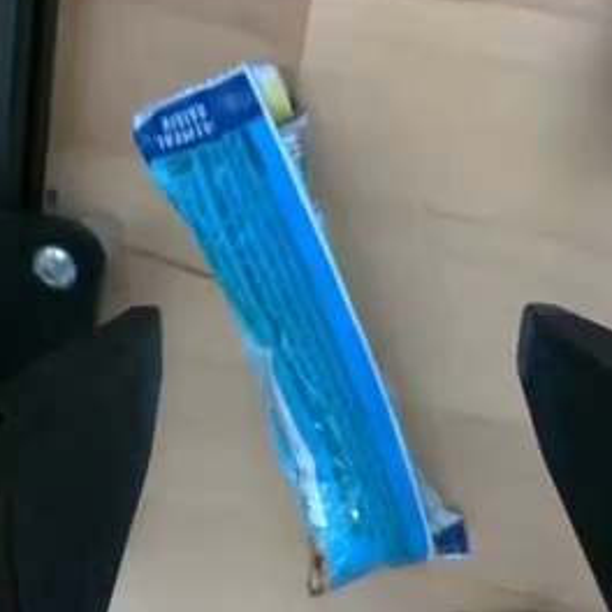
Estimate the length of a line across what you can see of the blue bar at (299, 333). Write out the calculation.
Real size ~ 11.5 cm
Endpoints: (202, 86), (392, 566)
Apparent size = sqrt((392 - 202)**2 + (566 - 86)**2) = 516 px
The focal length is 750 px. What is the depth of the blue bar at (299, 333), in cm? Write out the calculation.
Depth = focal length * real size / apparent size = 750 * 11.5 / 516 = 16.7 cm
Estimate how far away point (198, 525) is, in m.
0.195
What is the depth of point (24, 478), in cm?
6.3
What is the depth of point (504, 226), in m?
0.166
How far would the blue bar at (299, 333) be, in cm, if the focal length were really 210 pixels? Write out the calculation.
Depth = focal length * real size / apparent size = 210 * 11.5 / 516 = 4.7 cm
